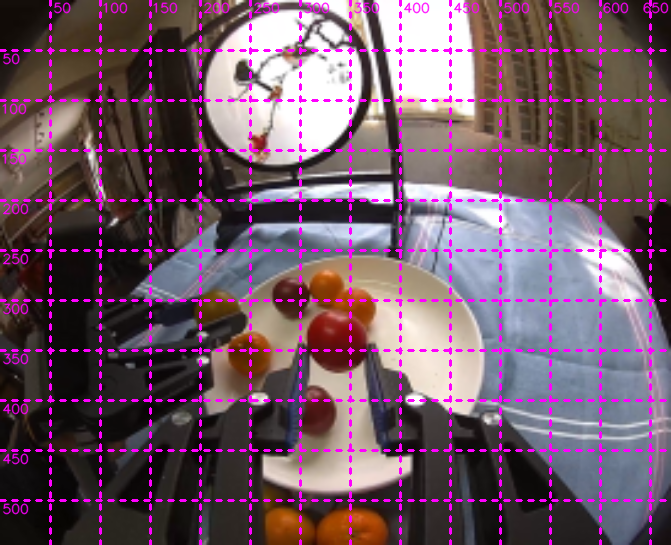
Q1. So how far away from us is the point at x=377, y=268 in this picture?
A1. 299 mm

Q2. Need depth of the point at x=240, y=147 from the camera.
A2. 377 mm

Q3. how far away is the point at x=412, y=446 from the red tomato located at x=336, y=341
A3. 56 mm

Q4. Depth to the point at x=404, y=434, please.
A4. 66 mm

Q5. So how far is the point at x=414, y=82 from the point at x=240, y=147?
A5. 782 mm

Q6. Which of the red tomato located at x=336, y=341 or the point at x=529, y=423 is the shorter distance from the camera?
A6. the red tomato located at x=336, y=341

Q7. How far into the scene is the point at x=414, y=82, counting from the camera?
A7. 722 mm

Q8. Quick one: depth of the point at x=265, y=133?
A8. 354 mm

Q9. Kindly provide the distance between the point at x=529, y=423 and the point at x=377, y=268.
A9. 233 mm

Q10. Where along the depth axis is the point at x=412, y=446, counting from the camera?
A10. 65 mm

